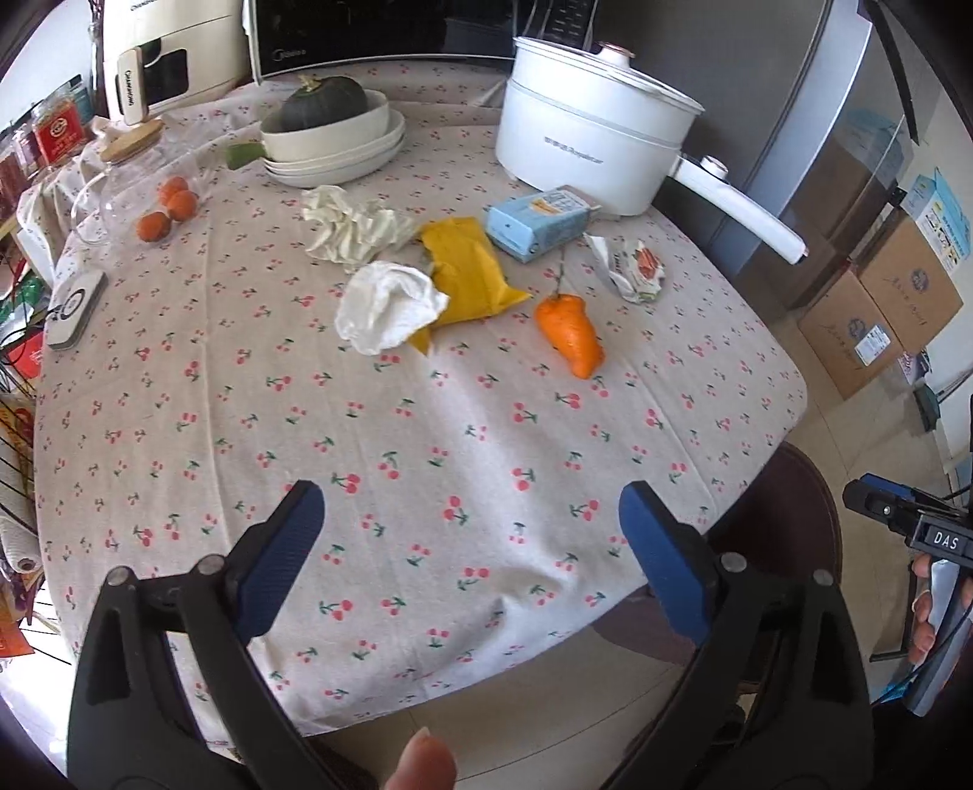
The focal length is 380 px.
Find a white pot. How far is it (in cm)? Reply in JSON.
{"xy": [585, 121], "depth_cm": 28.9}
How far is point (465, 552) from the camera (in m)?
0.195
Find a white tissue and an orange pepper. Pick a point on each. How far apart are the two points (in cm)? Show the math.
White tissue: at (390, 300), depth ≈ 24.2 cm
Orange pepper: at (562, 319), depth ≈ 24.8 cm
Gap in the image plane ≈ 11.7 cm
Depth gap = 24.8 - 24.2 = 0.6 cm
Straight-line distance = √(gap in the image plane² + depth gap²) = √(11.7² + 0.6²) = 11.7 cm
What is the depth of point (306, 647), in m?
0.151
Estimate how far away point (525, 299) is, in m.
0.288
